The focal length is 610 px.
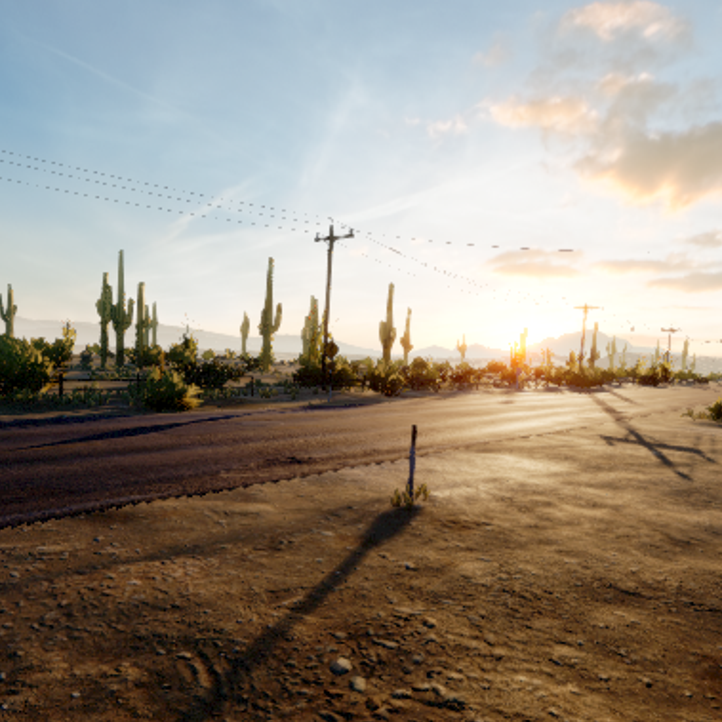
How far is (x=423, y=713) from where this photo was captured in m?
3.44

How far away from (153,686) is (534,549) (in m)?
4.63

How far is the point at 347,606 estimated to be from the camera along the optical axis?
16.0ft

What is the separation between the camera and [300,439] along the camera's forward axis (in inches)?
533

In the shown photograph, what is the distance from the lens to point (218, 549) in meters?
5.99

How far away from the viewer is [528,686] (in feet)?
12.5

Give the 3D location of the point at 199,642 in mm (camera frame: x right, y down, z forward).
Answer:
(-1134, 1992, 4051)

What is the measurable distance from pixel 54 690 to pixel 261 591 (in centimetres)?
190

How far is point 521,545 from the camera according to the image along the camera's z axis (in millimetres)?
6906

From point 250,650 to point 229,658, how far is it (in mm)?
167

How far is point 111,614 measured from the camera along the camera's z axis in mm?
4347

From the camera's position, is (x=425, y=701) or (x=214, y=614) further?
(x=214, y=614)

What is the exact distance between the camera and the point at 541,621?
4893mm

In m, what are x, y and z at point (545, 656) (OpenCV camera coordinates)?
(1.37, 2.21, 4.31)

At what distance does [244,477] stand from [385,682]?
5.67m

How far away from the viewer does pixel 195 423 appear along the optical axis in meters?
15.3

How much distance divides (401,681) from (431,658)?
0.38 meters

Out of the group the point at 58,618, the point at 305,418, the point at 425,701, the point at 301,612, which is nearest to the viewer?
the point at 425,701

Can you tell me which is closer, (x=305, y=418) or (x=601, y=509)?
(x=601, y=509)

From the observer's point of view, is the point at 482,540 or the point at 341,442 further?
the point at 341,442

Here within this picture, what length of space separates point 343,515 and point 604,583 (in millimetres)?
3170

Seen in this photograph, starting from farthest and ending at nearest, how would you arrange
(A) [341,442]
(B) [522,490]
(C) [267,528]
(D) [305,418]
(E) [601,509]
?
(D) [305,418], (A) [341,442], (B) [522,490], (E) [601,509], (C) [267,528]

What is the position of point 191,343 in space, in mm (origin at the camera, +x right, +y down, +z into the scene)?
(-15721, -1174, 56829)
